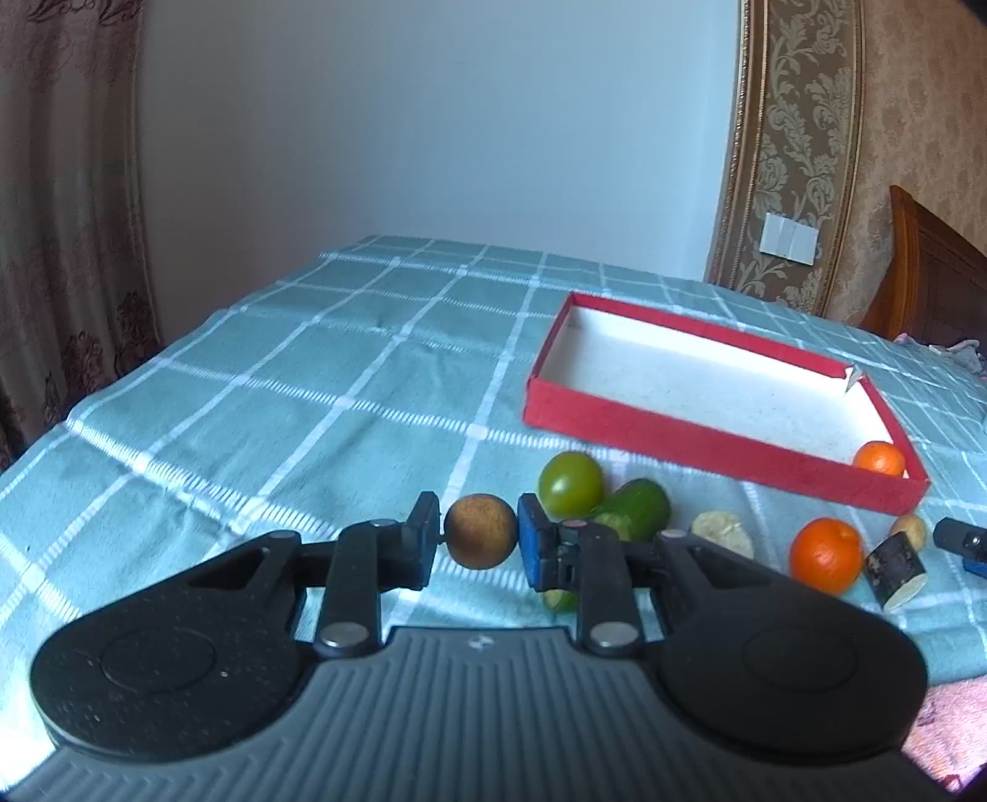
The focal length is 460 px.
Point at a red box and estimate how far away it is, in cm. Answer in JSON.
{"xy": [697, 432], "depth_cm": 24.5}
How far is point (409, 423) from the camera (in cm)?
28.3
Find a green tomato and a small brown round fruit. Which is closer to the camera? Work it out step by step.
Green tomato: at (570, 485), depth ≈ 20.6 cm
Small brown round fruit: at (480, 538), depth ≈ 13.1 cm
Compare the depths: 13.1 < 20.6
Answer: small brown round fruit
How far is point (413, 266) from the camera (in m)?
0.565
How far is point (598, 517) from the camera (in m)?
0.196
